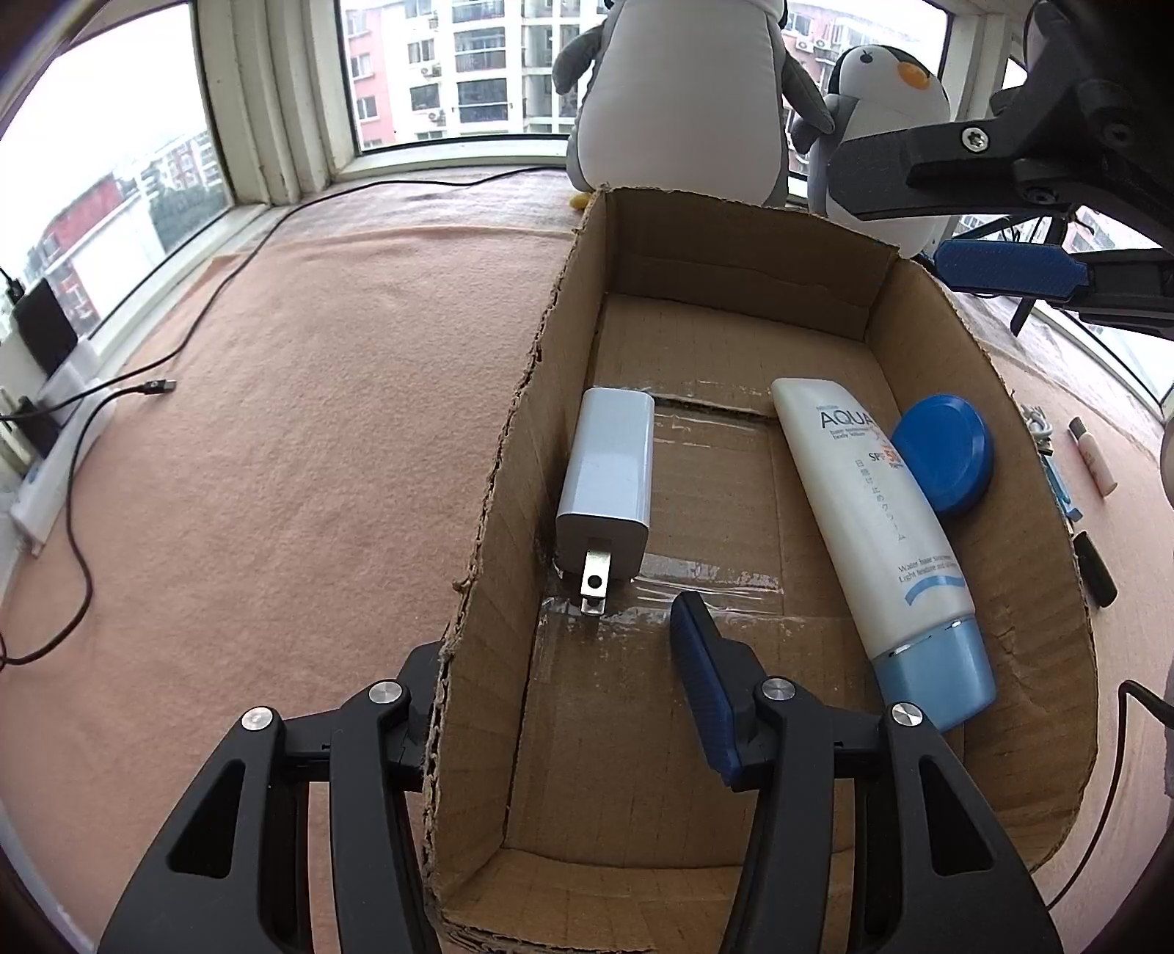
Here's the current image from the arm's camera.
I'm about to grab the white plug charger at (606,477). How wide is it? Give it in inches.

0.9 inches

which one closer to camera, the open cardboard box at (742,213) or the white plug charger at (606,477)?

the white plug charger

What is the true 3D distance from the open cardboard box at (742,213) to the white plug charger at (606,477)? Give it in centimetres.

16.1 centimetres

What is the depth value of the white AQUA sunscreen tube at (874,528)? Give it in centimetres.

11.6 centimetres

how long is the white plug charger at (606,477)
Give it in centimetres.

6.7 centimetres

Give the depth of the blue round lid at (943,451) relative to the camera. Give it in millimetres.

131 millimetres

